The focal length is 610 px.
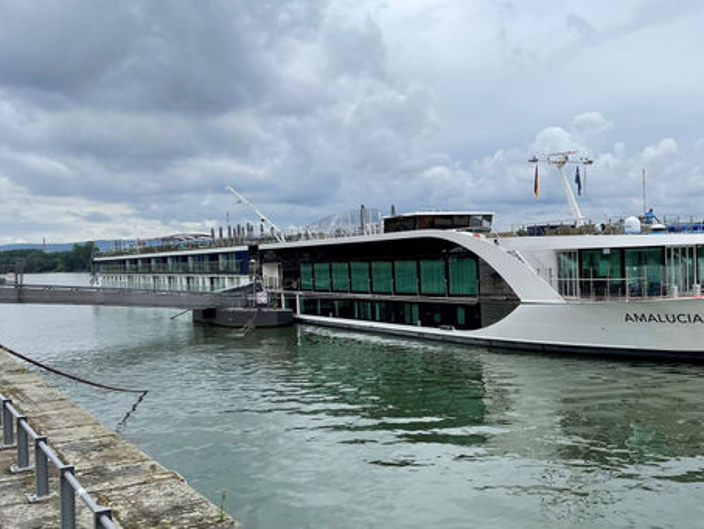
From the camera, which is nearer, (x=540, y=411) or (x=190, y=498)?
(x=190, y=498)

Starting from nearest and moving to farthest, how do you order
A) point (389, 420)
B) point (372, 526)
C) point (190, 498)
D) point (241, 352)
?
point (190, 498)
point (372, 526)
point (389, 420)
point (241, 352)

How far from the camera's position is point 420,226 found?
1235 inches

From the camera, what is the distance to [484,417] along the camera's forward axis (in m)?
15.3

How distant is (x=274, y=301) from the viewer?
44675 millimetres

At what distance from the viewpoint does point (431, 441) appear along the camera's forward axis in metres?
13.7

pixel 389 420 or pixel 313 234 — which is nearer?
pixel 389 420

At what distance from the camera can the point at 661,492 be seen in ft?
33.5

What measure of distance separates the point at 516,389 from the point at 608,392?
8.62ft

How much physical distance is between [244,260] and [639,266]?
1303 inches

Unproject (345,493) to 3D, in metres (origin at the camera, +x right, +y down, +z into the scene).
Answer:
(-0.10, 4.06, 10.92)

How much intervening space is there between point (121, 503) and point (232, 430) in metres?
8.88

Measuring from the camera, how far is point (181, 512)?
6.11 meters

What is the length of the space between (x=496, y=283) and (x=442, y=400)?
9666mm

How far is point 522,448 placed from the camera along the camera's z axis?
12855mm

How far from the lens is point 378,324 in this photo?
111 feet

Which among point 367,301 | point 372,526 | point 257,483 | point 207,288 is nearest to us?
point 372,526

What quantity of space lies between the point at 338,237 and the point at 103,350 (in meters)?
14.8

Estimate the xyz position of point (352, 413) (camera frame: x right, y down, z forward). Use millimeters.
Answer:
(10, 3938, 16339)

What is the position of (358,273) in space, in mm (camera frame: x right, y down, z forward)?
(388, 509, 36317)

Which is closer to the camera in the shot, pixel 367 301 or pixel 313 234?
pixel 367 301

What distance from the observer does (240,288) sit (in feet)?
157

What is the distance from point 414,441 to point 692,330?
1215 centimetres
